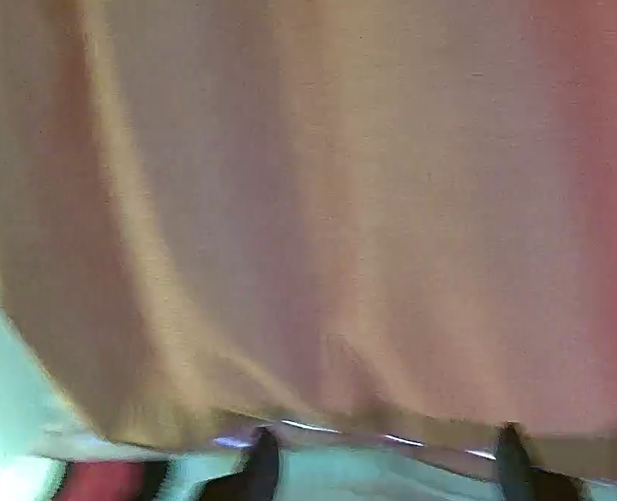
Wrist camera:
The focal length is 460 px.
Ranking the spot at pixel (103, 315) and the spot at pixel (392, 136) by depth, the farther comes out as the spot at pixel (103, 315).
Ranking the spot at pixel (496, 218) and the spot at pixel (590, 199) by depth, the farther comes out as the spot at pixel (496, 218).
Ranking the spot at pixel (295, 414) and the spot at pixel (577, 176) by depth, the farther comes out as the spot at pixel (295, 414).
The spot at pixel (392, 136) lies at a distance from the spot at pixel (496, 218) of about 6.8cm.
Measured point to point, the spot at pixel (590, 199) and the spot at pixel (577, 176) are 1.3cm apart.
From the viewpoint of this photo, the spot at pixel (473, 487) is 34.1cm away.
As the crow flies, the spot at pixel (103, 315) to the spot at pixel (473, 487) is 36.2cm.
